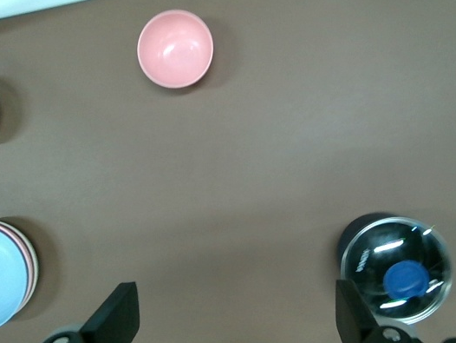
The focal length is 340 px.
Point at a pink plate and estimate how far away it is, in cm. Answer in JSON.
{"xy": [175, 42], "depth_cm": 64.6}
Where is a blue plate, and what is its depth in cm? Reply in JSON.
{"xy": [3, 271], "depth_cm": 63.0}
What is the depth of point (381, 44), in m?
0.623
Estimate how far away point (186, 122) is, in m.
0.652
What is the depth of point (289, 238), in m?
0.638
